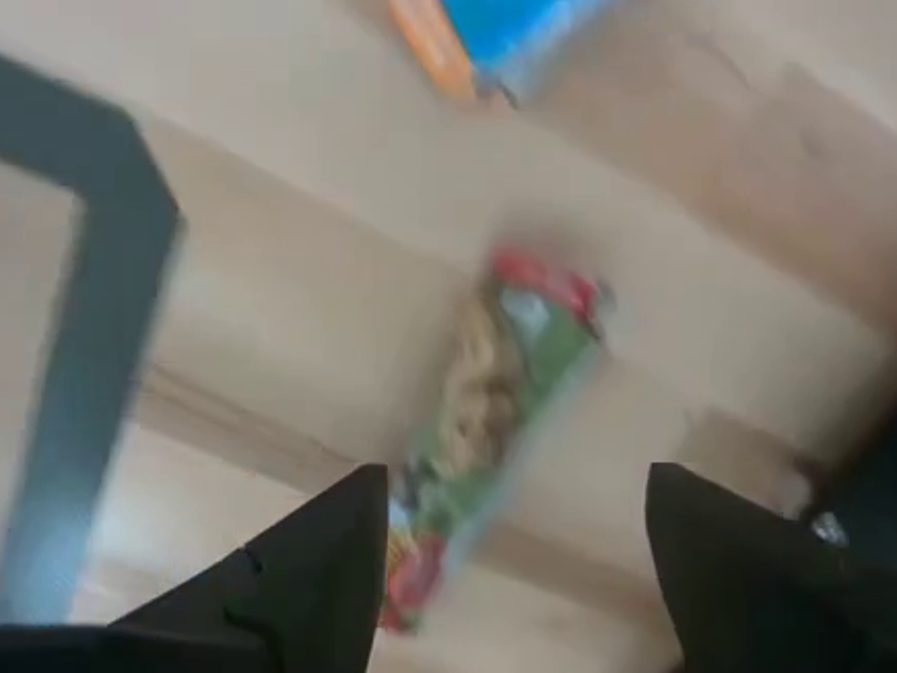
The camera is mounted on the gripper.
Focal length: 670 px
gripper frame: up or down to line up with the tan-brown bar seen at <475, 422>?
It's down in the gripper's frame.
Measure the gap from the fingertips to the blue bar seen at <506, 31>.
My estimate: 9.7 centimetres.
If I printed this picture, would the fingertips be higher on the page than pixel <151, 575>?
Yes.
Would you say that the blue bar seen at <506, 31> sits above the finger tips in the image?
Yes.
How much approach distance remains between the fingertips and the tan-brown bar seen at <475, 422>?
7.6 centimetres in the pointing direction.
